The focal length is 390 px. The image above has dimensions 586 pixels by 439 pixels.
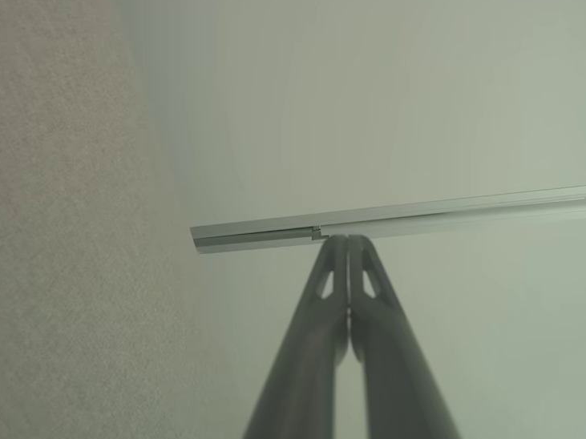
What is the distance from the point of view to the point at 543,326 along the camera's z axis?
2.854 feet

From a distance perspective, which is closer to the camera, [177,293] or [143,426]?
[143,426]

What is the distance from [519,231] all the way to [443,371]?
40.8cm

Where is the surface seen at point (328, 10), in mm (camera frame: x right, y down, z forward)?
(53, -316, 586)

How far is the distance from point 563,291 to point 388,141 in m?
0.569

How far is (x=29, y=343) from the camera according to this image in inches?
8.10

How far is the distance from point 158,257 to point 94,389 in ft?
0.404

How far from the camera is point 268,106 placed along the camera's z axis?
0.661 meters

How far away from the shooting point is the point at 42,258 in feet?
0.724

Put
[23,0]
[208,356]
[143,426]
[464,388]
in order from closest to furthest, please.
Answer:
[23,0], [143,426], [208,356], [464,388]

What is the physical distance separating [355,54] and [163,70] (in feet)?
0.984

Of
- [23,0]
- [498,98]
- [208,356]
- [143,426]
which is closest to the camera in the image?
[23,0]

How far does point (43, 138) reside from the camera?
231 millimetres

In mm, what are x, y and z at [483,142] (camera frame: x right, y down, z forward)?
(345, -142, 670)

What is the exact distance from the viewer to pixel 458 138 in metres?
0.670

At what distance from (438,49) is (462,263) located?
17.37 inches

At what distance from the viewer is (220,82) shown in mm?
646

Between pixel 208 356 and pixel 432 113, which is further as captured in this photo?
pixel 432 113

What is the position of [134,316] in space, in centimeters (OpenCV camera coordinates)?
(-11.3, 6.9, 30.2)

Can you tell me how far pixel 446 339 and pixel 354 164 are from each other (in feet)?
1.638

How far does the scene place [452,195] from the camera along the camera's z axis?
2.377 feet

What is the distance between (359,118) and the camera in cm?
66.2

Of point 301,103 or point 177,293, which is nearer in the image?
point 177,293
